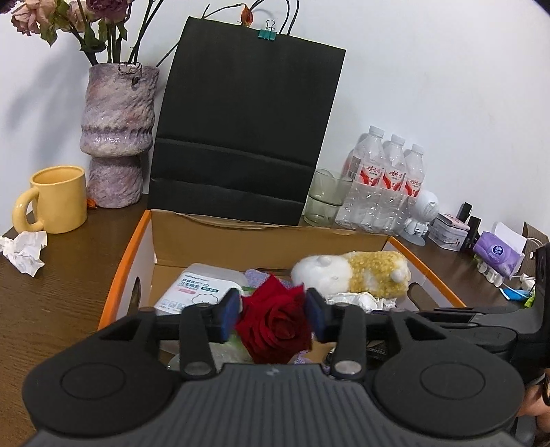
d(point (206, 98), the cardboard box at (264, 237)): 0.22 meters
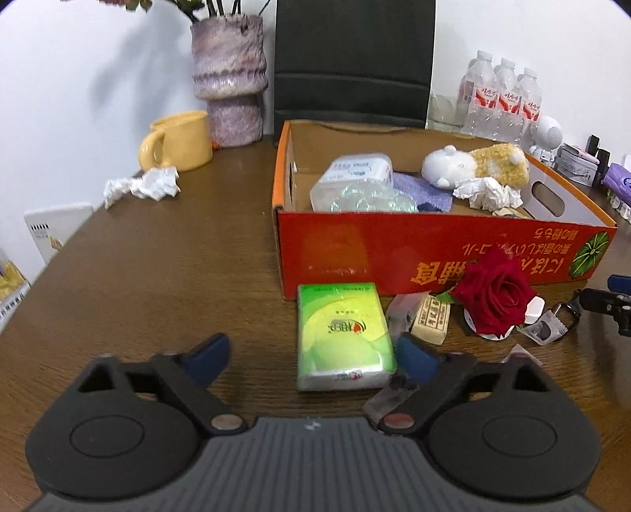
d(the green tissue pack at (343, 339), the red cardboard box at (394, 252)): 0.06 meters
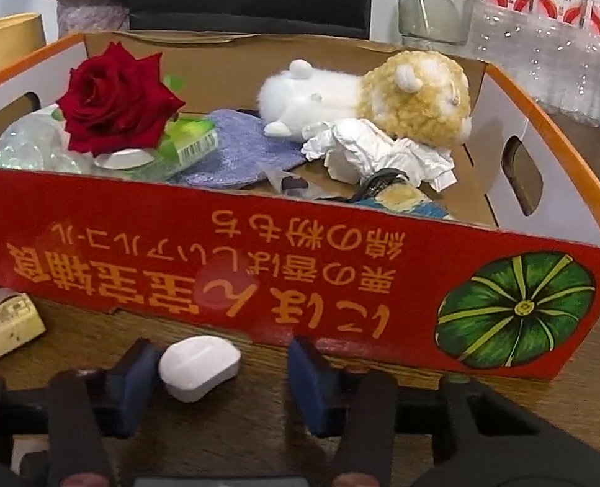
d(the plush toy at (396, 97), point (468, 262)): 0.12 meters
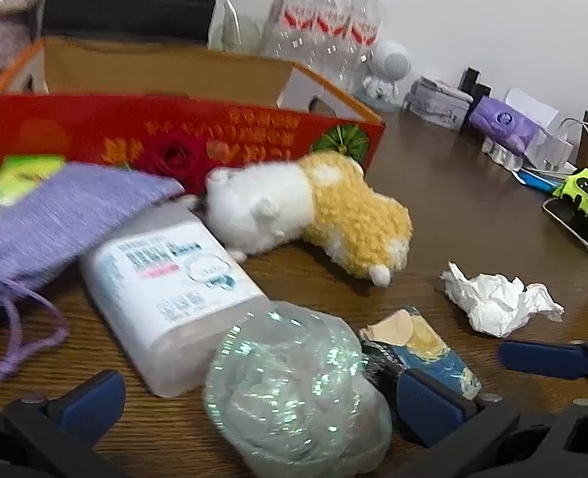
d(point (447, 145), point (458, 169)): 0.12 meters
